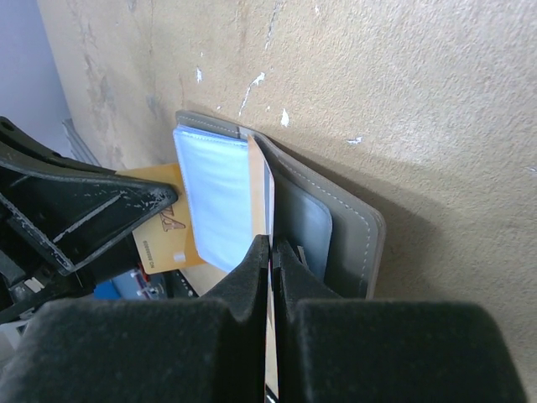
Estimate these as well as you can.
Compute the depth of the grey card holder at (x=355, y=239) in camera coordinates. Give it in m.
The range from the camera to the grey card holder at (x=355, y=239) is 0.117 m.
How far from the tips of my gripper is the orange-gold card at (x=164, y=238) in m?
The separation between the fingertips and the orange-gold card at (x=164, y=238) measures 0.120 m.
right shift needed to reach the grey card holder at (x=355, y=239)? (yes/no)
Yes
